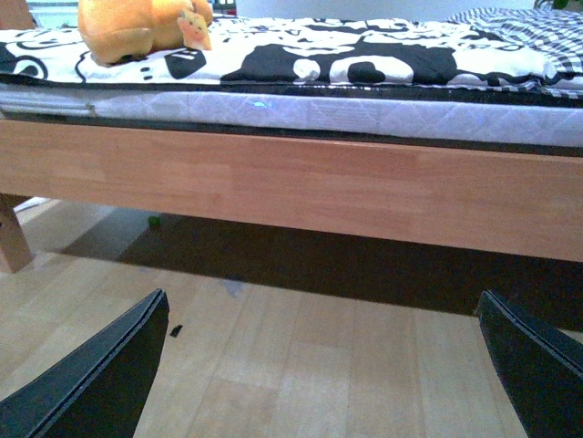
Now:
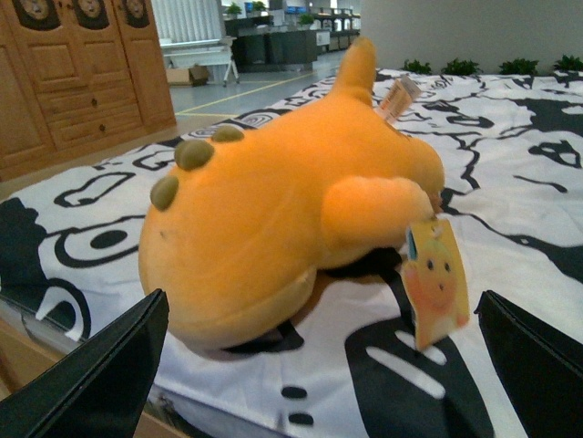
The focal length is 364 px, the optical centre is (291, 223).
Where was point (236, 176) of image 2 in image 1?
out of view
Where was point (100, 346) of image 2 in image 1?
on the gripper
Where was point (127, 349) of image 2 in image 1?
on the gripper
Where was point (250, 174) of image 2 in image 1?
out of view
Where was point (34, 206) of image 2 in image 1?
out of view
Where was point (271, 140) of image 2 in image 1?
out of view
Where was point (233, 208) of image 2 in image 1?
out of view
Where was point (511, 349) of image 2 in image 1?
on the gripper
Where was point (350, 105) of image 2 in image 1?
out of view
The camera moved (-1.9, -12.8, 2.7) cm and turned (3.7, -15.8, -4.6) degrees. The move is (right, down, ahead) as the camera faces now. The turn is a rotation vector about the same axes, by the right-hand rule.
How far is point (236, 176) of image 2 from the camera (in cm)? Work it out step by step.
In image 1: out of view, so can't triangulate
Estimated depth ~ 20.3 cm
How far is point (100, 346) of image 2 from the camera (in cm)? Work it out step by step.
In image 1: it moves with the camera, so can't triangulate
Estimated depth ~ 7.6 cm
